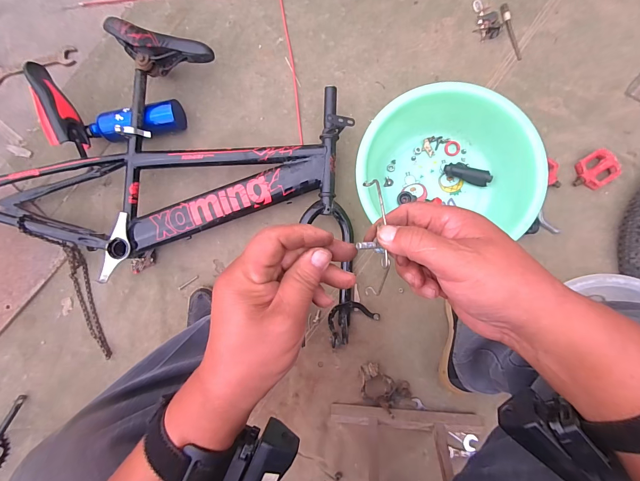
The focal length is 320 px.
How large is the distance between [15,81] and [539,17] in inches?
50.85

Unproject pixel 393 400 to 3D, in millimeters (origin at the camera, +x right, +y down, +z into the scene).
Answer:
(163, 354, 704)

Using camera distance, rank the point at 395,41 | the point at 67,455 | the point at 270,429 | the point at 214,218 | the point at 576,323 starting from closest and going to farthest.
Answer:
the point at 576,323 → the point at 270,429 → the point at 67,455 → the point at 214,218 → the point at 395,41

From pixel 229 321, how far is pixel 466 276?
155mm

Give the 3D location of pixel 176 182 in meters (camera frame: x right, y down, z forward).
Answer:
(-0.345, -0.140, 0.762)

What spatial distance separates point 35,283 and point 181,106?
0.554m

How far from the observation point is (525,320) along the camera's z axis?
0.648 feet

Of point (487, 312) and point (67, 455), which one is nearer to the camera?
point (487, 312)

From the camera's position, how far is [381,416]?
676 millimetres

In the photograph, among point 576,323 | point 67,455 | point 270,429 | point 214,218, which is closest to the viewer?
point 576,323

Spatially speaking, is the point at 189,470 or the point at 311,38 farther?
the point at 311,38

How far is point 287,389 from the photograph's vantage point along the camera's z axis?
719 millimetres

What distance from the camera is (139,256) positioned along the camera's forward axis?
2.382 feet

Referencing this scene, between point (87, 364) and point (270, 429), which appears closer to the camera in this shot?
point (270, 429)

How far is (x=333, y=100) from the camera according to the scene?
70.4 cm

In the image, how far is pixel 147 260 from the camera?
74.0 cm

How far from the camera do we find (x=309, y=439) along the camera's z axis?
702 millimetres

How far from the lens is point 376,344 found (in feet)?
2.367

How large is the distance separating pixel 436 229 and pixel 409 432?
24.90 inches

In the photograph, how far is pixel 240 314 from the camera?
20.7 centimetres

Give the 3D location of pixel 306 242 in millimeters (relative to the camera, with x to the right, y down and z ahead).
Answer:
(-10, 1, 227)

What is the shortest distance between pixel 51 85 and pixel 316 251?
841 mm

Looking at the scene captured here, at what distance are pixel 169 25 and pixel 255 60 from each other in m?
0.239
